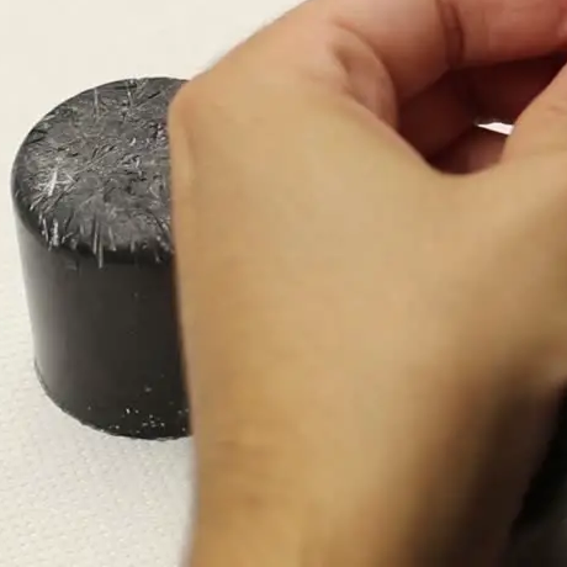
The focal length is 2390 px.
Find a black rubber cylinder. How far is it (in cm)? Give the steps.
Pixel: (102, 258)
Opposite edges: (90, 90), (116, 432)
Size in the image = sqrt((116 - 90)^2 + (432 - 90)^2) = 343 px
Physical size: about 7.3 cm
Depth = focal length * physical size / size in the image = 2390 * 7.3 / 343 = 50.9 cm
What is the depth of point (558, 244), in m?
0.408
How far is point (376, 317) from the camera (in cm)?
39.5
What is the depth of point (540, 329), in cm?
39.8
